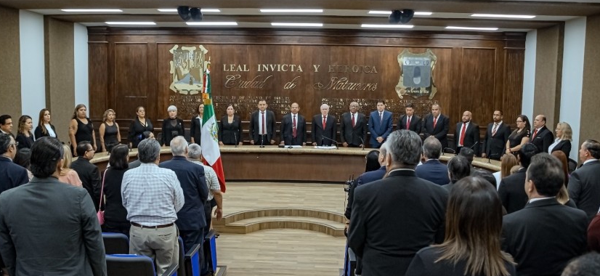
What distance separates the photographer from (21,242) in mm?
2645

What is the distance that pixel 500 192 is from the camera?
151 inches

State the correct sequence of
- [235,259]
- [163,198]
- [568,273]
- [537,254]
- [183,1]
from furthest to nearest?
[183,1] → [235,259] → [163,198] → [537,254] → [568,273]

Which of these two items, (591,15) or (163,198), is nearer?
(163,198)

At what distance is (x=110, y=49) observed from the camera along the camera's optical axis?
11925 mm

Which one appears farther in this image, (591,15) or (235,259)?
(591,15)

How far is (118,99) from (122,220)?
8.06m

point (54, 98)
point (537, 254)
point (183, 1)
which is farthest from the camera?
point (54, 98)

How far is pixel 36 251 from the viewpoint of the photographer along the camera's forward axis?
2.63 metres

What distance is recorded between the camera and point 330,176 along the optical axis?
32.9ft

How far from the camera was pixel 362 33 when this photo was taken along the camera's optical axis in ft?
38.6

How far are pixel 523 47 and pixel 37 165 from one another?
11004 mm

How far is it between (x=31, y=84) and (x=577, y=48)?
9.89 m

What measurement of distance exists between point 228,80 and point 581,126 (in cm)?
699

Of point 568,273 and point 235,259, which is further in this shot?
point 235,259

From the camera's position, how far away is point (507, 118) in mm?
11776

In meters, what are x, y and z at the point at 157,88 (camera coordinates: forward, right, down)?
(11.94, -3.12, -1.08)

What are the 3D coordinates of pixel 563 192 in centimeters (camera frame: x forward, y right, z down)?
(287, 138, 28)

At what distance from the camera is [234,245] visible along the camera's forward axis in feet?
22.4

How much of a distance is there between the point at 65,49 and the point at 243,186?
15.5 feet

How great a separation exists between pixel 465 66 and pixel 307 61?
3.40 m

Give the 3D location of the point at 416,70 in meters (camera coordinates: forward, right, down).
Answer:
(11.79, 2.52, -1.47)

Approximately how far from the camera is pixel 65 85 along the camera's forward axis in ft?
36.1
